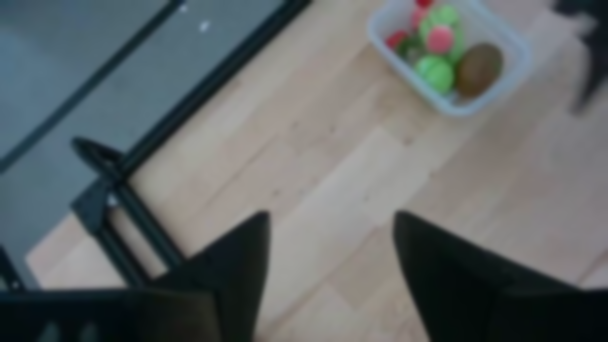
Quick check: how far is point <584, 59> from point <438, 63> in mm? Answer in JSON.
{"result_mm": 196}
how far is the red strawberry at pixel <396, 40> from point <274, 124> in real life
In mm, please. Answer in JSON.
{"result_mm": 196}
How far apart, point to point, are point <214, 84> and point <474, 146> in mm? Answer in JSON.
{"result_mm": 361}
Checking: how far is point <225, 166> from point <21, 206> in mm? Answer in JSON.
{"result_mm": 1655}
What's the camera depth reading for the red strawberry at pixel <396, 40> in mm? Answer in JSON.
{"result_mm": 397}
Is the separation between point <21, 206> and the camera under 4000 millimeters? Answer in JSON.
{"result": true}
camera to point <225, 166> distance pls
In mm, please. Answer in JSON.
{"result_mm": 427}
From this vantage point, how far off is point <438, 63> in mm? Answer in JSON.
{"result_mm": 361}
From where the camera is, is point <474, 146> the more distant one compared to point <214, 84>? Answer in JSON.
{"result": false}
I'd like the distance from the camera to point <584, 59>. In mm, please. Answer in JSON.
{"result_mm": 383}
